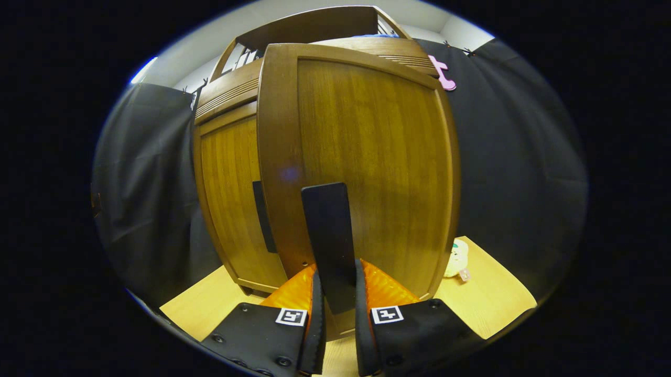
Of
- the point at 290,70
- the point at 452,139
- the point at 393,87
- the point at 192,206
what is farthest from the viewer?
the point at 192,206

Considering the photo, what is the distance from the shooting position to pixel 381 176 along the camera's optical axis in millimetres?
175

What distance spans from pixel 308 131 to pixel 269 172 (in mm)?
54

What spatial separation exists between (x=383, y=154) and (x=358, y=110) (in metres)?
0.06

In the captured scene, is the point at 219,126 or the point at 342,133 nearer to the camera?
the point at 342,133

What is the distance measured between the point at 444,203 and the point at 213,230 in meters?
0.48

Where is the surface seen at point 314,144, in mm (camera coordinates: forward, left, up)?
(143, 19, 49)

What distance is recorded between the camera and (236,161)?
27.4 cm

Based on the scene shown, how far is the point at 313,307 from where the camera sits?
0.07 meters

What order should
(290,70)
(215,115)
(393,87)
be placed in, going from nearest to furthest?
(290,70) → (393,87) → (215,115)

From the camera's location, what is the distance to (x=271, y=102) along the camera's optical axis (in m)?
0.12

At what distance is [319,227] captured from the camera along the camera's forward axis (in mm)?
114

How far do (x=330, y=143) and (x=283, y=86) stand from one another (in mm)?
79

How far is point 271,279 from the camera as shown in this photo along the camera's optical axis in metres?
0.32

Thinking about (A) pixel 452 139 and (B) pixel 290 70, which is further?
(A) pixel 452 139

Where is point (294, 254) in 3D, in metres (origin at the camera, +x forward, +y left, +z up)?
(0.140, 0.038, -0.064)

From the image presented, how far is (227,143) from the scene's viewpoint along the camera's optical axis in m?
0.27

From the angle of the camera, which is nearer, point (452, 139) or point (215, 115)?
point (452, 139)

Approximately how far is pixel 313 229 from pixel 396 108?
0.585 feet

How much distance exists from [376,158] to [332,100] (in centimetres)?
8.2

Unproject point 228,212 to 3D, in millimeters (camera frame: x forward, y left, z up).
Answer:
(298, 227, -48)

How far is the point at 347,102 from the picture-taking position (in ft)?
0.49

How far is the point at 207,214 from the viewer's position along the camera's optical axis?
30.5cm
